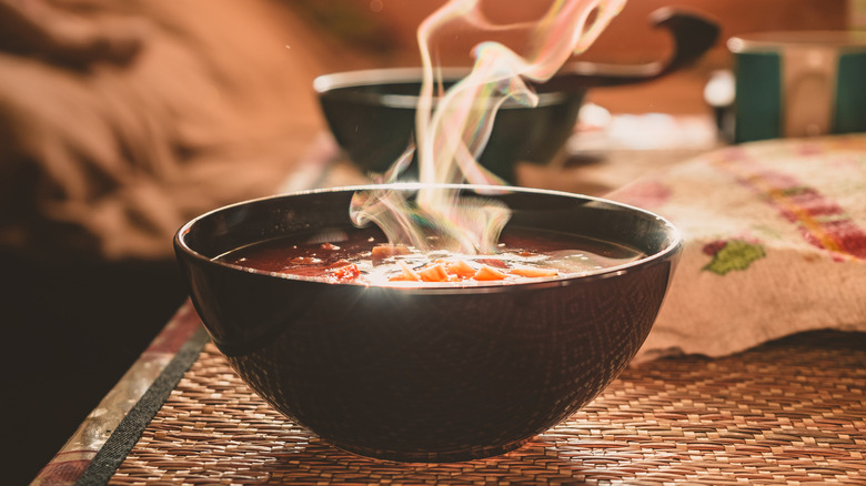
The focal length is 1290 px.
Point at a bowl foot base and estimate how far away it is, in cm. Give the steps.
Pixel: (433, 454)
Edges: (333, 445), (526, 441)
Size in the image = √((526 - 333)² + (445 - 441)²) = 193 px
Physical size ≈ 5.8 cm
Distance = focal length × physical size / size in the image = 1290 × 5.8 / 193 = 38.8 cm
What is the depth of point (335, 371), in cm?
36.0
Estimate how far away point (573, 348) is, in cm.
36.3
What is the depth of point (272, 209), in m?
0.458
